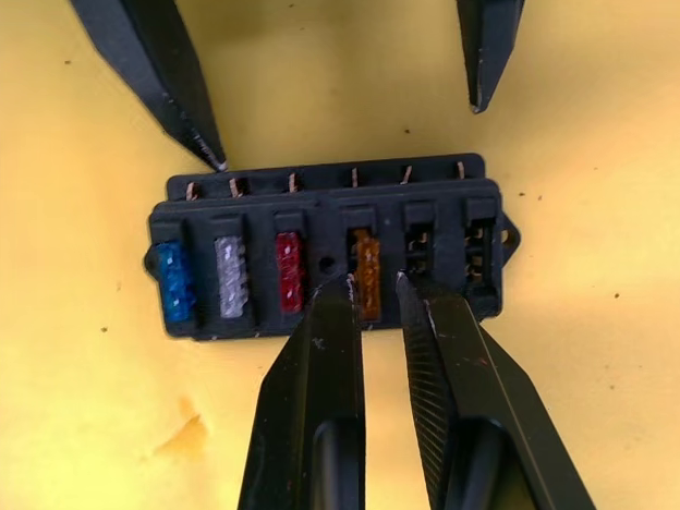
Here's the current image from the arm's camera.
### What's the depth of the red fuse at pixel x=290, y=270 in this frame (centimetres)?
around 10.7 centimetres

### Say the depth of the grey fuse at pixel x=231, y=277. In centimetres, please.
around 10.7 centimetres

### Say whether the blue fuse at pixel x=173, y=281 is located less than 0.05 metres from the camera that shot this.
no

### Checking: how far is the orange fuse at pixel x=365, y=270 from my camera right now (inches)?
around 4.2 inches

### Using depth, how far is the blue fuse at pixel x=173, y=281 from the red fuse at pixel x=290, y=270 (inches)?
around 1.2 inches

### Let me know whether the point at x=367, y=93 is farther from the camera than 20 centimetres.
no

